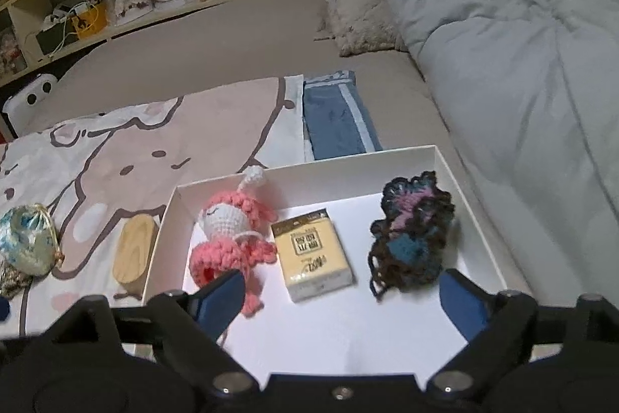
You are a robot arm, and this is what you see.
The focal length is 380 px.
Compared to 2.2 cm, is the gold packet located at column 313, row 263 wider? yes
What's nearer the camera in this picture, the white box located at column 336, row 333 or the pillow located at column 358, row 12? the white box
Range to the gold packet located at column 313, row 263? approx. 30.0 cm
